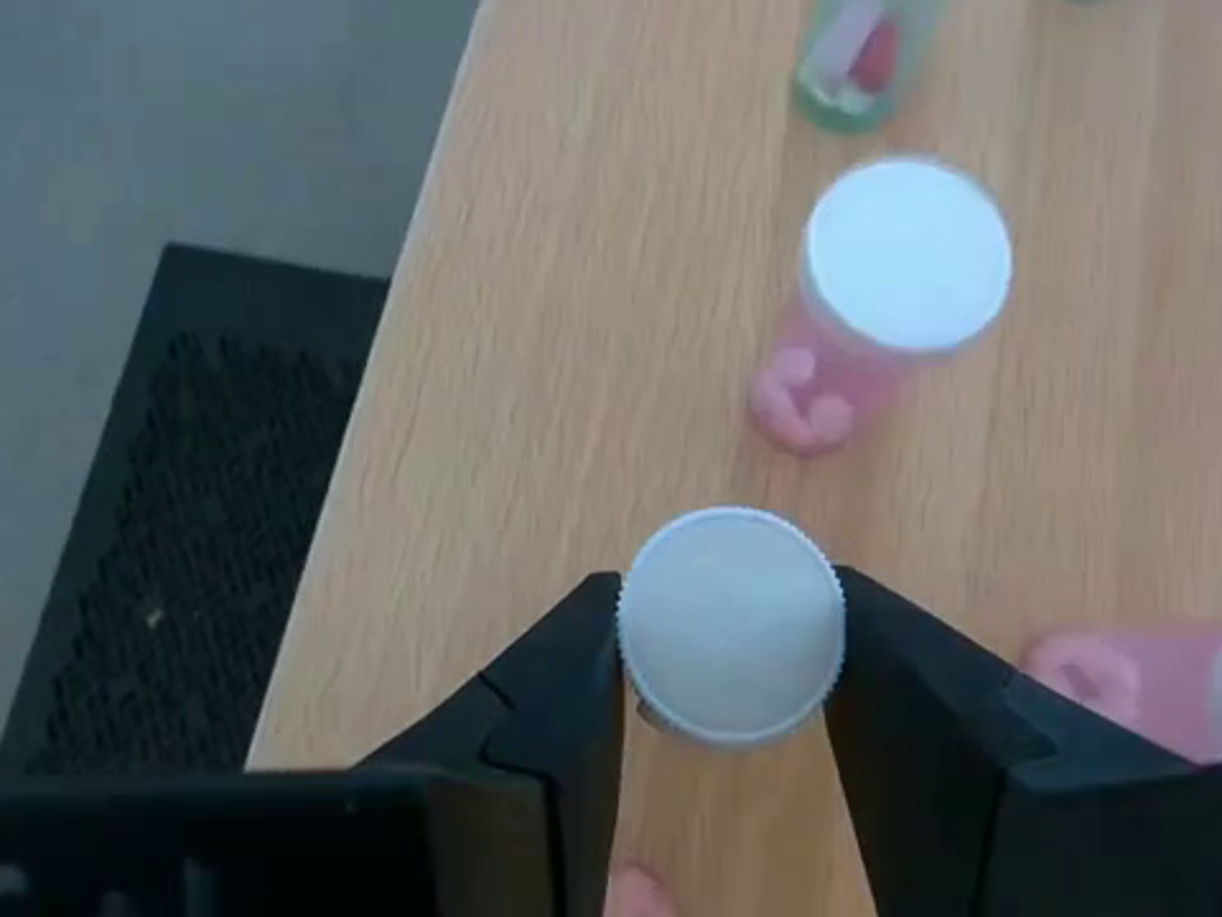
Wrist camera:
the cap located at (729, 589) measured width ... 2.5 cm
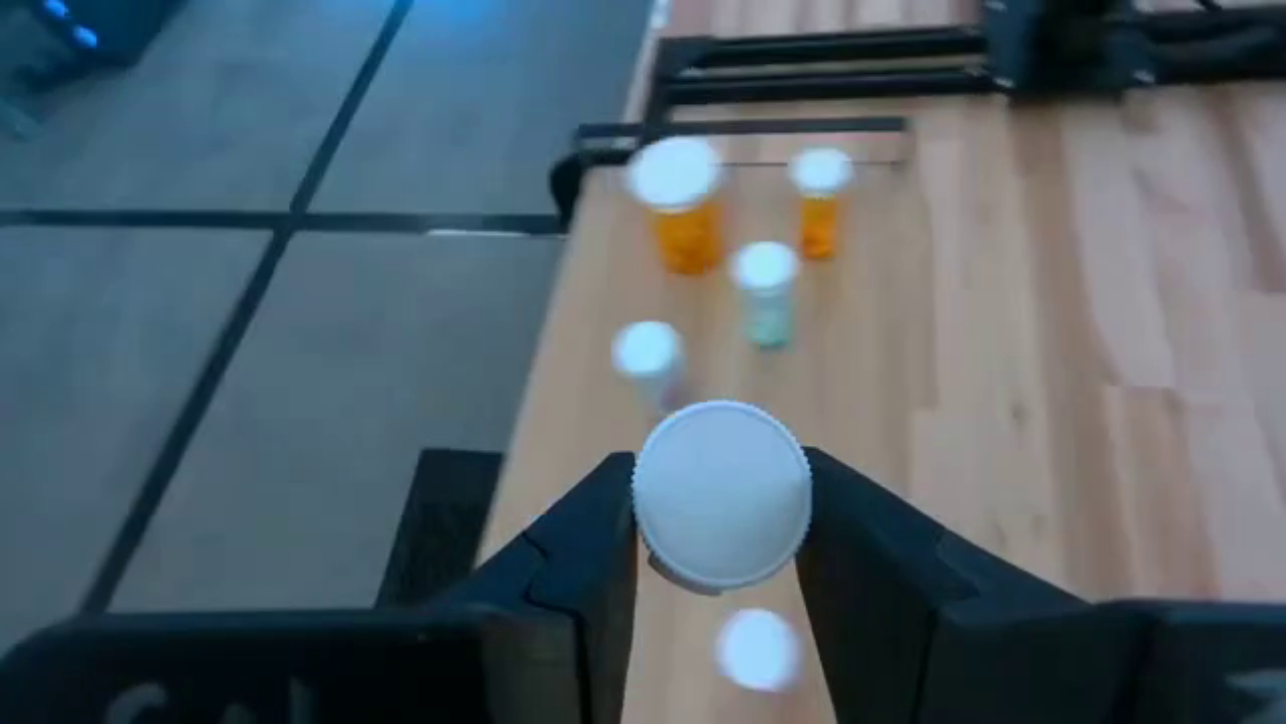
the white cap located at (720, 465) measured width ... 2.4 cm
